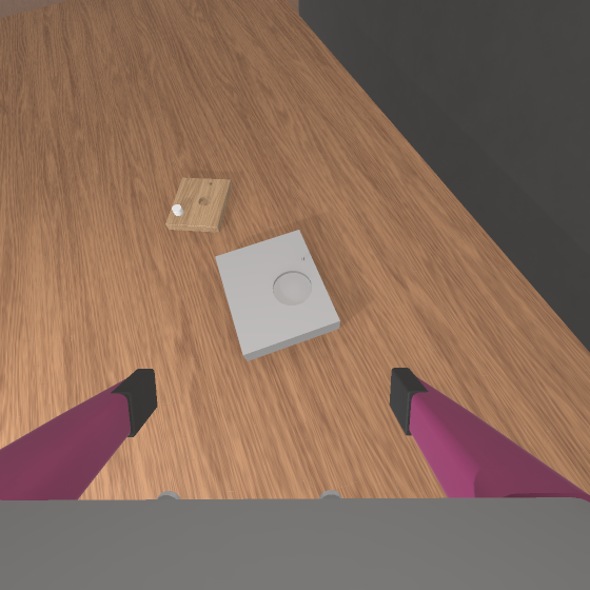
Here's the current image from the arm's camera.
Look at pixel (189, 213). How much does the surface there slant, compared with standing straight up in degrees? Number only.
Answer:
89
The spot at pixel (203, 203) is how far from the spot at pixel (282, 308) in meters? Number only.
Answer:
0.256
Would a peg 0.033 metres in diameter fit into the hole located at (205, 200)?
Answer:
no
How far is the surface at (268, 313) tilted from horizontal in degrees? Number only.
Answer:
0
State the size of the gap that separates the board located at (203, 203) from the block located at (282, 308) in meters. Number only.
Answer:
0.065
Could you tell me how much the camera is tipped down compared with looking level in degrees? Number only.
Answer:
63
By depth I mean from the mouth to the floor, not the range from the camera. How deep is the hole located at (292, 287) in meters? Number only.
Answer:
0.006
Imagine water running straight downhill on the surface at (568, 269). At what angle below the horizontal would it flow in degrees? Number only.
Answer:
90
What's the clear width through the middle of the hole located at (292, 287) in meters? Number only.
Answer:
0.055
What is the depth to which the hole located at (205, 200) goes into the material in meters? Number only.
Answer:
0.008
